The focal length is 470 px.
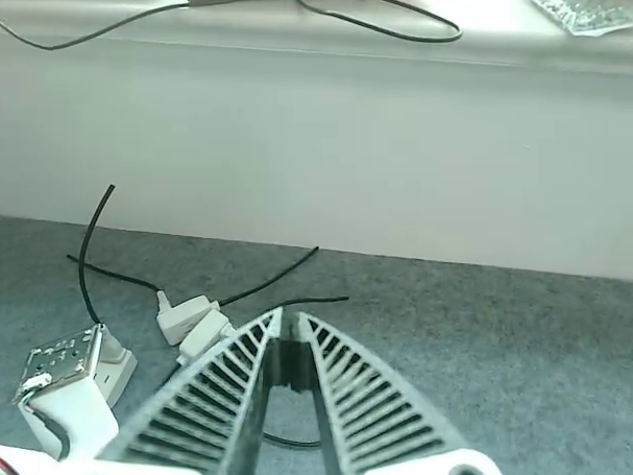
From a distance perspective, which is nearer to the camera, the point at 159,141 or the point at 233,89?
the point at 233,89

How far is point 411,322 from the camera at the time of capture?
0.460m

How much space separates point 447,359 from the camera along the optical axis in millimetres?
431

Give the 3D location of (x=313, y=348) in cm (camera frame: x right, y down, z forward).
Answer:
(-0.1, 2.6, 11.1)

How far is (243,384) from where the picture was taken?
0.100 metres

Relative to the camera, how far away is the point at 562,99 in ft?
1.181

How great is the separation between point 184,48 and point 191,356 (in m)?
0.259

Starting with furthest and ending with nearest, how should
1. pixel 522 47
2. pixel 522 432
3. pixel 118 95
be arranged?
pixel 118 95
pixel 522 432
pixel 522 47

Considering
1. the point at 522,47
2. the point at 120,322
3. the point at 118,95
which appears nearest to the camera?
the point at 522,47

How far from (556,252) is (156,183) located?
0.420 meters

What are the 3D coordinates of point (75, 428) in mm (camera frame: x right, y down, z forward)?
(-119, 95, 237)

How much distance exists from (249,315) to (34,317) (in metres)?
0.215

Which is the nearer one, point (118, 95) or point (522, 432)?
point (522, 432)

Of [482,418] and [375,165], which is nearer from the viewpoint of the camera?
[482,418]

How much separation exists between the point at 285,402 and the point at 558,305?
0.286 metres

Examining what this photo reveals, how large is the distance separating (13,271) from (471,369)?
1.606ft

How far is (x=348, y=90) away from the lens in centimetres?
38.7

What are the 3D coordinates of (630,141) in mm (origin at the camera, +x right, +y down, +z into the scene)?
(254, -78, 374)

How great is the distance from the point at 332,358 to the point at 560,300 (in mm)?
439

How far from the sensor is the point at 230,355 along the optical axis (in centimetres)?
10.7

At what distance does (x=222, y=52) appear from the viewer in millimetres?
383

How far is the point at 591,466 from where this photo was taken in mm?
364

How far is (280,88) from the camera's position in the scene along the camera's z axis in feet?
1.303
